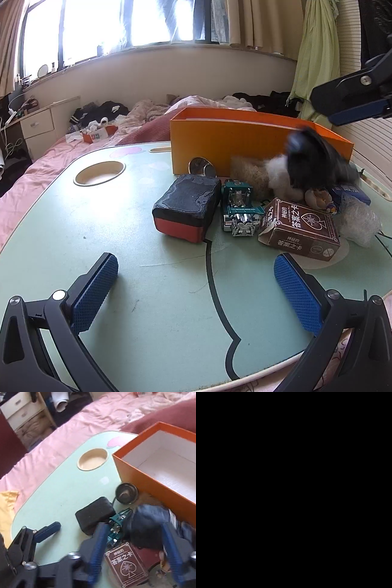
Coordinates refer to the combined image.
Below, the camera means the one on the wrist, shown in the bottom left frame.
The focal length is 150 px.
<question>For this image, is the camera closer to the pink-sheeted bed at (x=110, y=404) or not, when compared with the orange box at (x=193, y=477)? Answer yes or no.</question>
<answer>No</answer>
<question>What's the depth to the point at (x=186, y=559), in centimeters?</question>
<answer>I'd estimate 6.4 cm.</answer>
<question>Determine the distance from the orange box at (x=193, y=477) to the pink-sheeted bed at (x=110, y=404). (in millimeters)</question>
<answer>Looks like 1004 mm.</answer>
